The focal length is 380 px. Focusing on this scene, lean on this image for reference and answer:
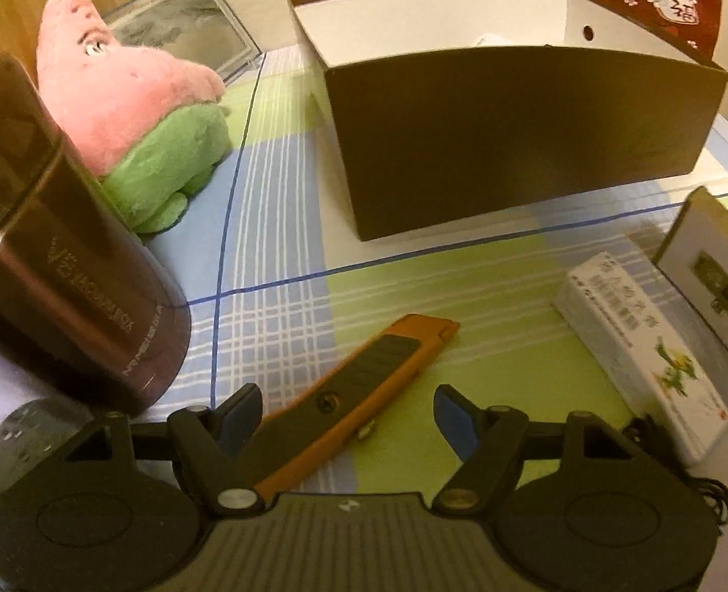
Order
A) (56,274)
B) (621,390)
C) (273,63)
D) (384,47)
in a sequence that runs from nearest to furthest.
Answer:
(56,274), (621,390), (384,47), (273,63)

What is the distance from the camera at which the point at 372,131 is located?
176 mm

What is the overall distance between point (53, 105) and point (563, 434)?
328 mm

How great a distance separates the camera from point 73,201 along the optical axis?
122 mm

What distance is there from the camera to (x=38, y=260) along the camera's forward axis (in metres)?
0.106

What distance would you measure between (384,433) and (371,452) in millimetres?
11

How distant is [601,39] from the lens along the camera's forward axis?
29.8cm

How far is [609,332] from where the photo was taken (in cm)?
16.2

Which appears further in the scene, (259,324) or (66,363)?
(259,324)

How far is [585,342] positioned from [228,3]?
60.3cm

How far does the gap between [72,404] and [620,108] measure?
1.135 feet

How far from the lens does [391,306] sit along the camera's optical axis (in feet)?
0.707

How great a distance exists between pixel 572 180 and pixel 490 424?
21.6 cm

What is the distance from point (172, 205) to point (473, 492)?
289 mm

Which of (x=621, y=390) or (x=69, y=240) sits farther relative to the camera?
(x=621, y=390)

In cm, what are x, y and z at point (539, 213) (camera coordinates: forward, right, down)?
(24.2, 12.4, -5.8)

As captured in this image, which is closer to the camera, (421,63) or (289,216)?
(421,63)

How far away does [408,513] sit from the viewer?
0.057 m

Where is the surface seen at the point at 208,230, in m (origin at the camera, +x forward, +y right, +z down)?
(0.271, -0.120, -0.051)

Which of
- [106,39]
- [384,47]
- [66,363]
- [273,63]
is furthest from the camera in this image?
[273,63]

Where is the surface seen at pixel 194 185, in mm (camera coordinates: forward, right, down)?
(288, -143, -94)

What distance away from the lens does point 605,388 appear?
0.170m

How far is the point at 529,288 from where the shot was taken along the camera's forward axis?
0.211m
